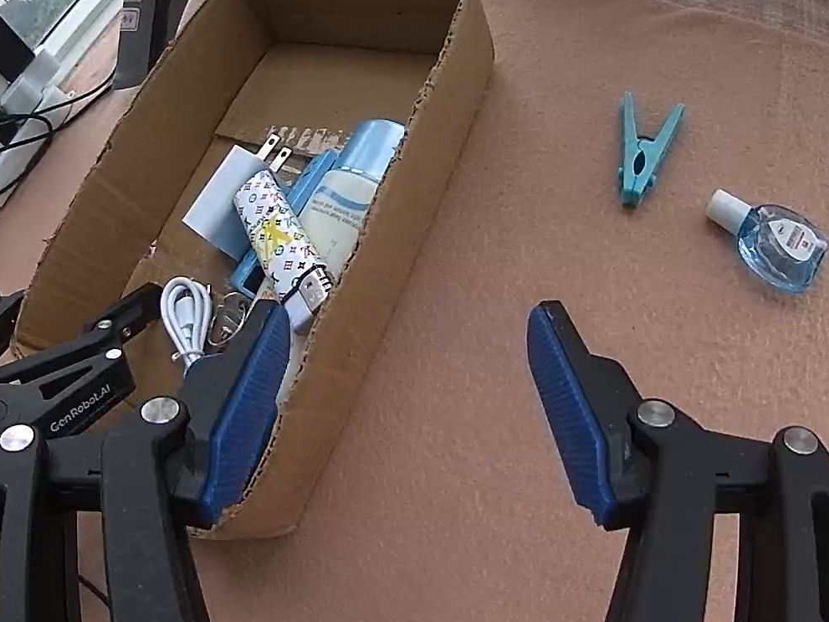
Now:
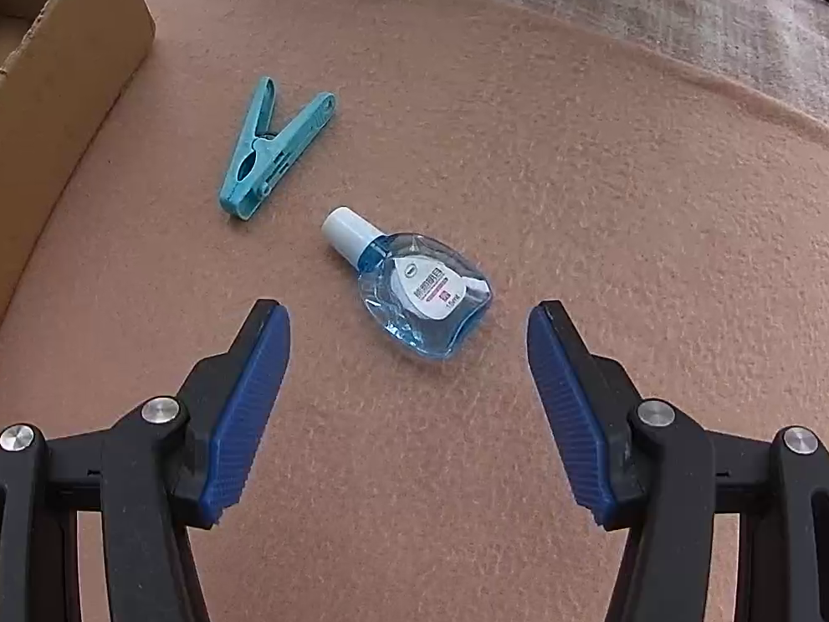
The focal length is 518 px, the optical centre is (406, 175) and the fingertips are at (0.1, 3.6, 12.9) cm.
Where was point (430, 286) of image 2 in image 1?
[795, 239]
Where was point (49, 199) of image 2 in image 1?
[436, 205]
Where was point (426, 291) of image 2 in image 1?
[793, 242]
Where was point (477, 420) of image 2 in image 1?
[821, 338]
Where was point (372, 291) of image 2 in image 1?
[750, 249]
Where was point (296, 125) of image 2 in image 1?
[669, 128]
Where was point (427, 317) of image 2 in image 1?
[797, 260]
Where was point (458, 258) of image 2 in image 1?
[804, 219]
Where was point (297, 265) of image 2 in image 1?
[685, 239]
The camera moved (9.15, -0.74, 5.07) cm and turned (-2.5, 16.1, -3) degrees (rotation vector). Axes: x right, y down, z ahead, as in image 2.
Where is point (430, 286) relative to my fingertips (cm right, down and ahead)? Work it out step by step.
Same point in image 1: (795, 239)
Lens distortion: too large to triangulate
Estimated depth ≈ 14.1 cm
Right of the camera = (x - centre x) × depth / focal length = (430 - 406) × 14.1 / 518 = 0.7 cm
Down from the camera = (y - centre y) × depth / focal length = (286 - 175) × 14.1 / 518 = 3.0 cm
Offset = (right, down, depth) - fingertips = (0.7, 3.0, 14.1) - (0.1, 3.6, 12.9) = (0.6, -0.6, 1.2) cm
Between the fingers? maybe
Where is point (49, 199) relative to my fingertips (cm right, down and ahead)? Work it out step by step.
Same point in image 1: (436, 205)
Lens distortion: too large to triangulate
Estimated depth ≈ 17.0 cm
Right of the camera ≈ -14.2 cm
Down from the camera ≈ 1.0 cm
Offset = (right, down, depth) - fingertips = (-14.2, 1.0, 17.0) - (0.1, 3.6, 12.9) = (-14.3, -2.6, 4.1) cm
Between the fingers? no
